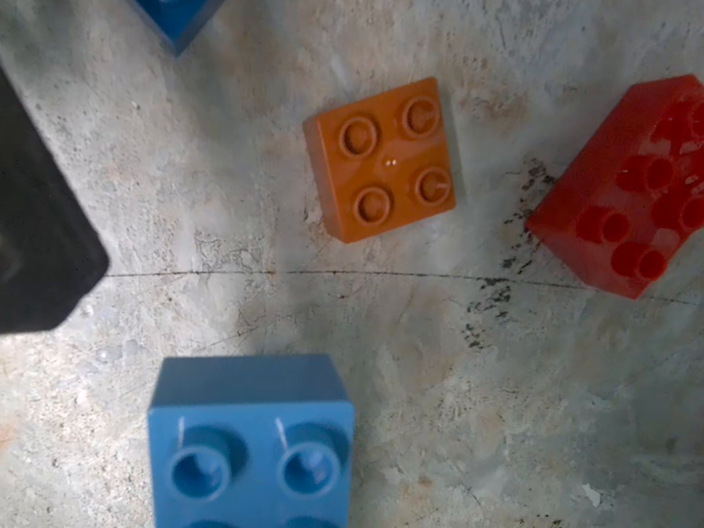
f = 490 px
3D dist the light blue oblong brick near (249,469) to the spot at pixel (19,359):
0.101 m
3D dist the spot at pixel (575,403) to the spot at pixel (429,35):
0.126 m
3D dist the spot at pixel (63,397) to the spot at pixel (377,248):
0.107 m
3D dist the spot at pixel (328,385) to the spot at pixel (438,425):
0.108 m
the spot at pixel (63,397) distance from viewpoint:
0.133 m
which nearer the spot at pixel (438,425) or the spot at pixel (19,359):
the spot at pixel (19,359)
